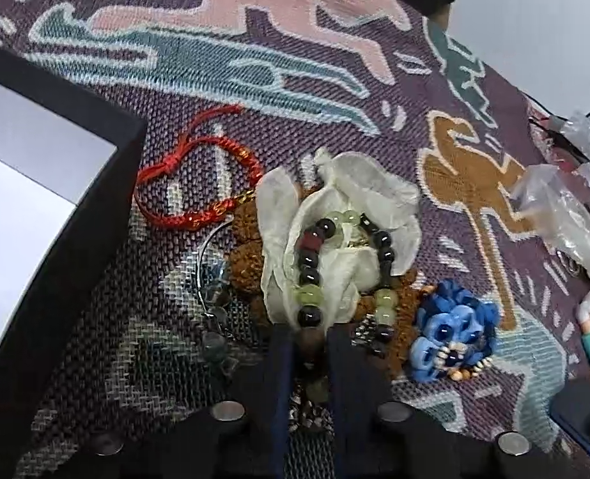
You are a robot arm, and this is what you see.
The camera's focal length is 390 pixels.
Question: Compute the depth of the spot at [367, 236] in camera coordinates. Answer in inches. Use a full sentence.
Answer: From the viewpoint of this photo, the spot at [367, 236] is 5.9 inches away.

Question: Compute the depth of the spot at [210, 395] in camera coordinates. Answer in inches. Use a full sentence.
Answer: From the viewpoint of this photo, the spot at [210, 395] is 5.0 inches away.

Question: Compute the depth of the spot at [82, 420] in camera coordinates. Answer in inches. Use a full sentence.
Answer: From the viewpoint of this photo, the spot at [82, 420] is 4.0 inches away.

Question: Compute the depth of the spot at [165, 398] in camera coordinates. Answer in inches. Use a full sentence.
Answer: From the viewpoint of this photo, the spot at [165, 398] is 4.7 inches away.

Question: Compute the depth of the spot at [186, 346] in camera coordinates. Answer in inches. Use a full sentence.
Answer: From the viewpoint of this photo, the spot at [186, 346] is 5.1 inches away.

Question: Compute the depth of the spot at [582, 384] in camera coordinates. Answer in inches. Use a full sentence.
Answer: From the viewpoint of this photo, the spot at [582, 384] is 4.7 inches away.

